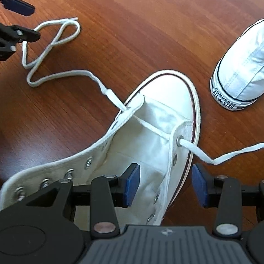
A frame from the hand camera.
Is the wooden table at pixel column 139, row 8 more than 15cm from where the picture was taken?
Answer: Yes.
Work out whether the point at column 56, row 190 or the point at column 85, row 161 is the more distant one.
Answer: The point at column 85, row 161.
Quick one: depth of the point at column 180, row 160, in cm?
Answer: About 18.6cm.
Distance from the wooden table at pixel column 139, row 8 to the point at column 180, row 160, in cm?
Answer: About 25.1cm.
how far the point at column 93, row 6 from the point at column 109, row 38
(Unit: cm)
Answer: About 8.4cm.
Say the depth of the point at column 43, row 177. (Unit: cm)
Answer: About 11.0cm.
